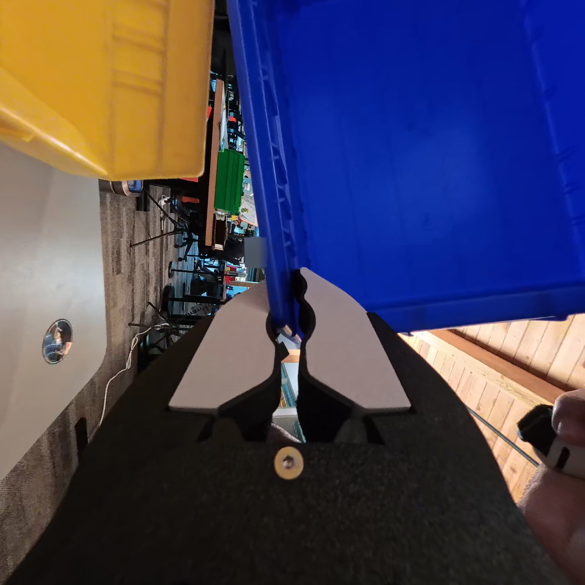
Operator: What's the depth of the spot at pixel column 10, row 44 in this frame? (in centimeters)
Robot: Estimated at 12.5 cm.
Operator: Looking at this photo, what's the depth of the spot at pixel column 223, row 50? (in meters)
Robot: Looks like 1.399 m.
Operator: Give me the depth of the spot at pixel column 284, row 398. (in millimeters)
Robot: Depth: 4965 mm.
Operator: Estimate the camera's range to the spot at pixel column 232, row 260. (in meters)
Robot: Around 3.871 m.
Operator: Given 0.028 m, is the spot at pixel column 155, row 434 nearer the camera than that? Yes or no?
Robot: No
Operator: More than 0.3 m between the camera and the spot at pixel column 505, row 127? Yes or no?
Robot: No
